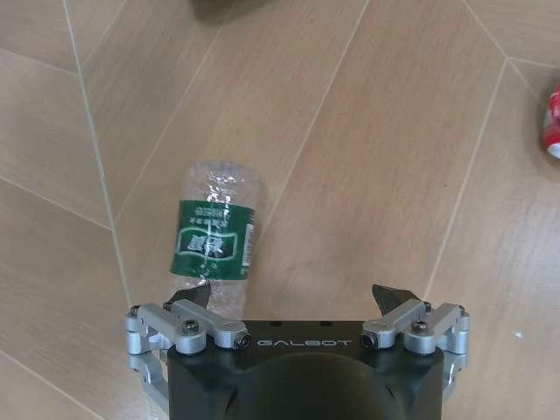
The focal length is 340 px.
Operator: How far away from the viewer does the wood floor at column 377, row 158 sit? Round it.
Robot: 0.30 meters.
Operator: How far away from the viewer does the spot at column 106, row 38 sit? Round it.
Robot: 0.40 meters.
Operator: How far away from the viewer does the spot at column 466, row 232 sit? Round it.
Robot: 0.27 meters.
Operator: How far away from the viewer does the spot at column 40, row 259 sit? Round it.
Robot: 0.34 meters.
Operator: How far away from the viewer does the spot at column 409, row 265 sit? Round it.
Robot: 0.27 meters.
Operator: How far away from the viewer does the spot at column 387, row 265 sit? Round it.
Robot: 0.28 meters.
